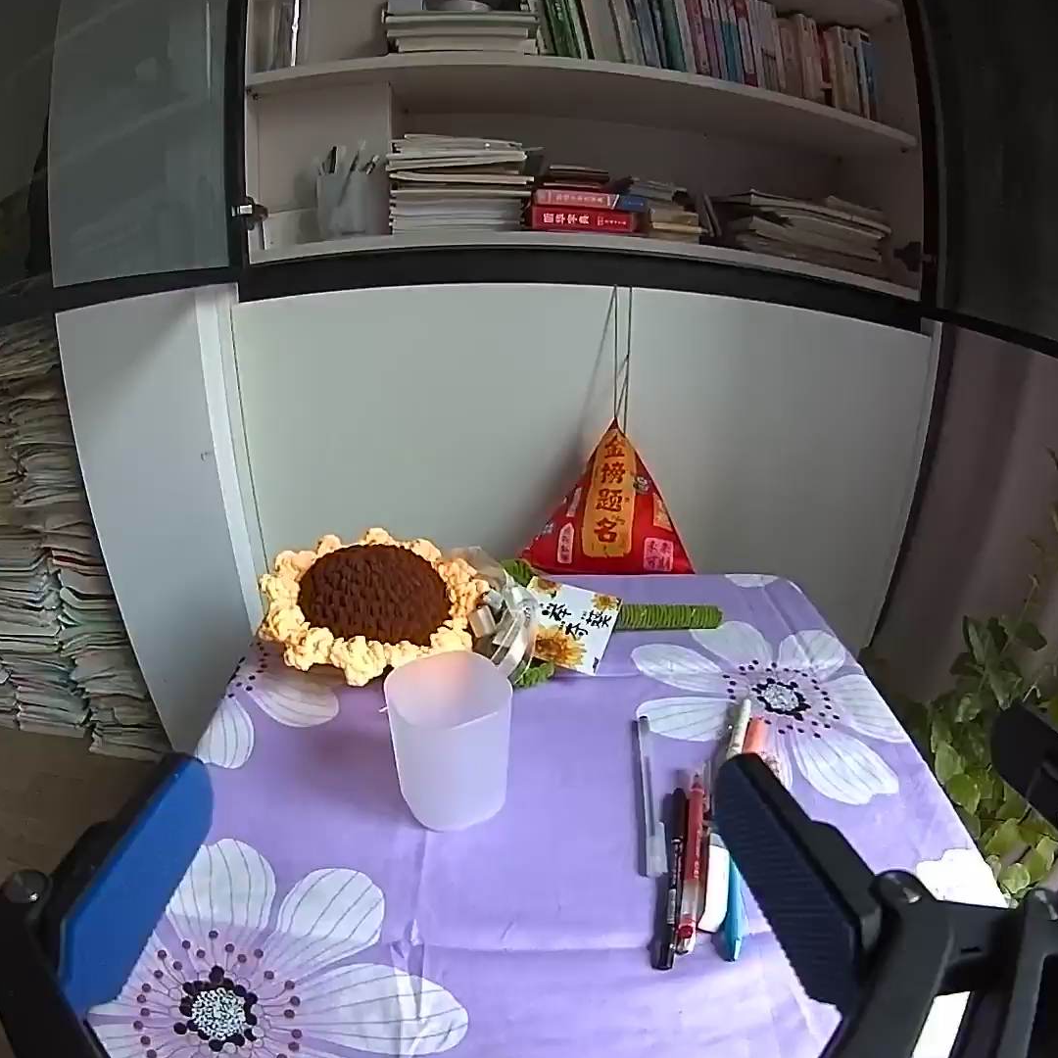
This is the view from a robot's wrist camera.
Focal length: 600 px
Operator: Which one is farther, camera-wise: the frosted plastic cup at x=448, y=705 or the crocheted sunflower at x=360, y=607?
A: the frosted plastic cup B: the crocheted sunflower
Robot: B
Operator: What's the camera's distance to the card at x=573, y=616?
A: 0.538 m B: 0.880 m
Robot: A
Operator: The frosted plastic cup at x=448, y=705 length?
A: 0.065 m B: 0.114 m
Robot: B
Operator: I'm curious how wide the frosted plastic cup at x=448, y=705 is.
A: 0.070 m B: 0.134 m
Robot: A
